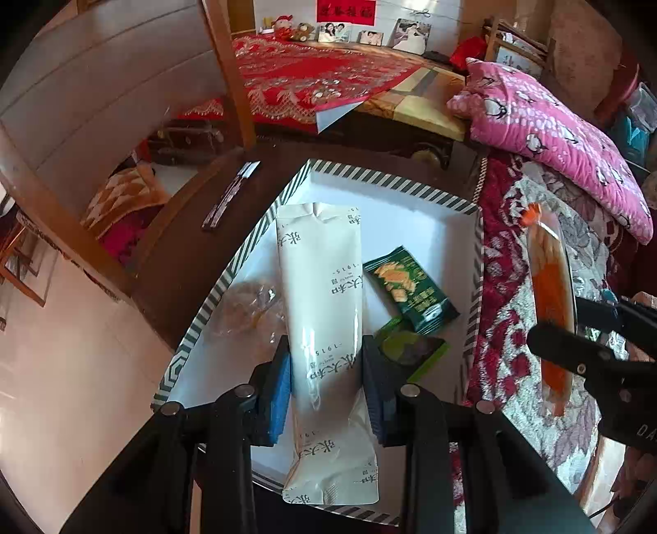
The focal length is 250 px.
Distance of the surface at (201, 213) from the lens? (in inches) ~12.1 in
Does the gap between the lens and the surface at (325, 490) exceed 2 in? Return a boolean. True
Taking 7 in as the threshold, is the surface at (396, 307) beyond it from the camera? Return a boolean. True
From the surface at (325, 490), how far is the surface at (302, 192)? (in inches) ~11.8 in
